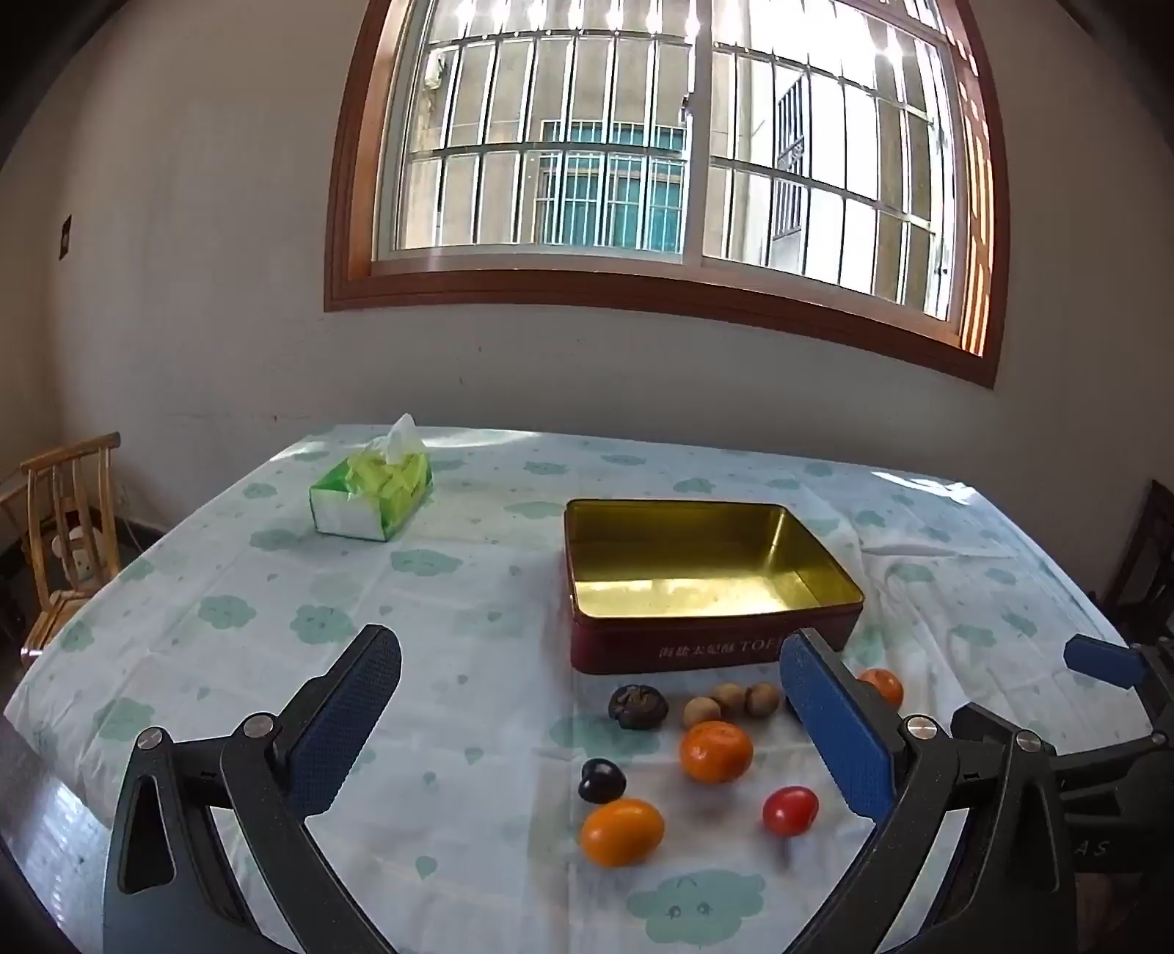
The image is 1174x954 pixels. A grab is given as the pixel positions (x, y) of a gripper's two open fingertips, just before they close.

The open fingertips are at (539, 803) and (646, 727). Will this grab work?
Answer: No

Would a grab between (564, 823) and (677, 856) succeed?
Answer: Yes

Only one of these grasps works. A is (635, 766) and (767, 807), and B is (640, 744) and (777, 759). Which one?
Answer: B

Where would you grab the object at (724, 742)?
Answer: [[663, 741], [759, 782]]

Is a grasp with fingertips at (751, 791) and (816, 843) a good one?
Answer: Yes

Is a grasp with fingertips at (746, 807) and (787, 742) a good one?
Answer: No

